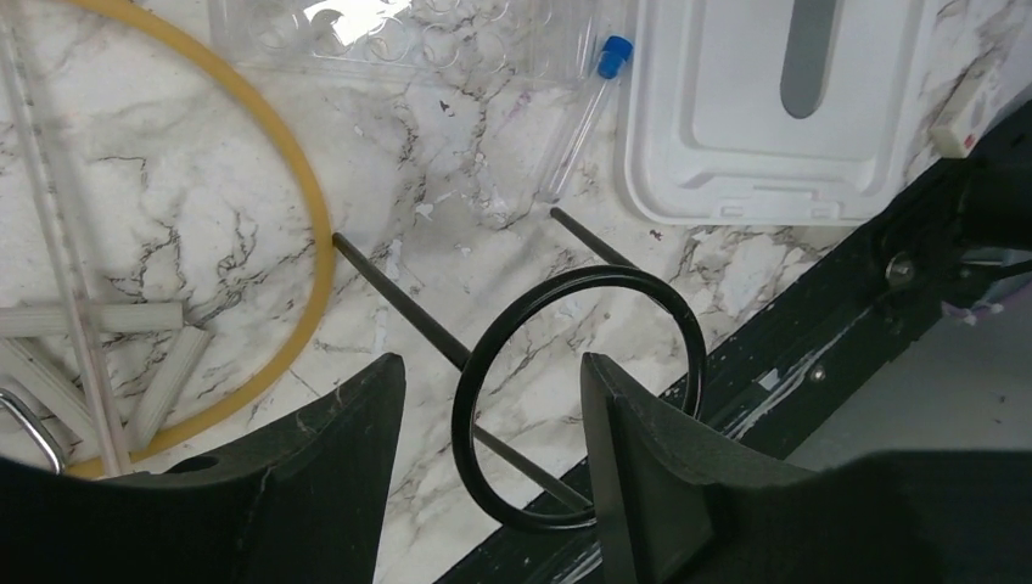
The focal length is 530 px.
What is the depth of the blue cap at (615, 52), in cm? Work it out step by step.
Real size ~ 2.2 cm
Edges: (603, 78), (623, 37)
Apparent size = sqrt((623 - 603)**2 + (78 - 37)**2) = 46 px
Distance = focal length * real size / apparent size = 530 * 2.2 / 46 = 25.3 cm
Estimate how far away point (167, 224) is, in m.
0.202
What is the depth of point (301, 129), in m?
0.212
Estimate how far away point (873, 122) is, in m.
0.328
